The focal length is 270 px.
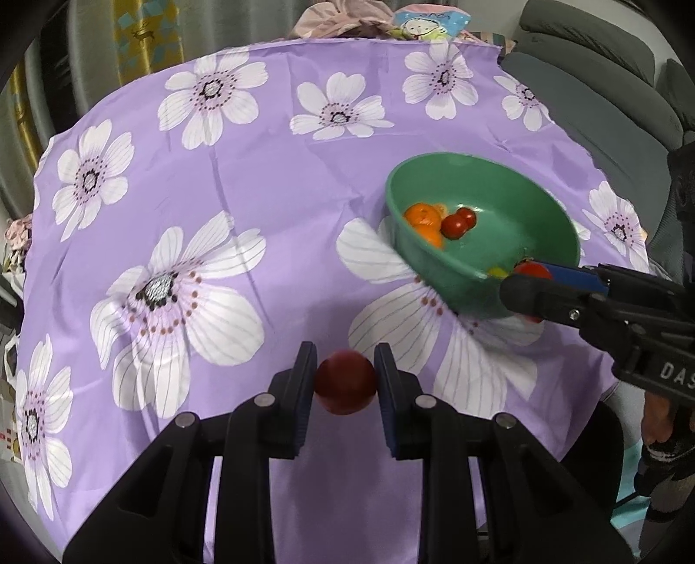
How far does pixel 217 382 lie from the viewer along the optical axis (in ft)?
0.637

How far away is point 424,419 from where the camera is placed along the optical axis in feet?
0.234

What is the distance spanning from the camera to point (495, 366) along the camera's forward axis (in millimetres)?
167

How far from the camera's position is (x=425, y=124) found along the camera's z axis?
1.833ft

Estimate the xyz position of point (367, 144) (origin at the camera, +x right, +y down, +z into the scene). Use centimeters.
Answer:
(3.4, -25.5, 44.1)

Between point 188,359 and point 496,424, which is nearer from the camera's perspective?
point 496,424

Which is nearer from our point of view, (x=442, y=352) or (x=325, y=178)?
(x=442, y=352)

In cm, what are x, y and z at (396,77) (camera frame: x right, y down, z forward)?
(12.3, -53.1, 52.5)

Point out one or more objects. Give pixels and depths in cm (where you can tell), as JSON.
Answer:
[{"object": "purple flowered cloth", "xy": [261, 174], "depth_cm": 37.7}, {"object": "grey sofa", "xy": [608, 109]}]

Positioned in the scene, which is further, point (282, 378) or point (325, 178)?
point (325, 178)

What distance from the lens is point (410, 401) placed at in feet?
0.260

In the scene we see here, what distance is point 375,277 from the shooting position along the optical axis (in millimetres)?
234

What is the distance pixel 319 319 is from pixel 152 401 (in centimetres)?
17.4

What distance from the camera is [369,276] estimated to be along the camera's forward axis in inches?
9.33

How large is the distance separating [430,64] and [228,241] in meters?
0.651

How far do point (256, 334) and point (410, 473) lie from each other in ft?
0.557

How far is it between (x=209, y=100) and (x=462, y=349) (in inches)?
23.89

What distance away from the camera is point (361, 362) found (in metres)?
0.108
